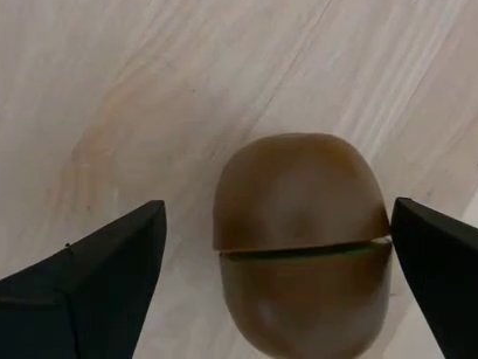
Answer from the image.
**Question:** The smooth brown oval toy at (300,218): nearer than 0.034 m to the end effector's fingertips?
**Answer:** Yes

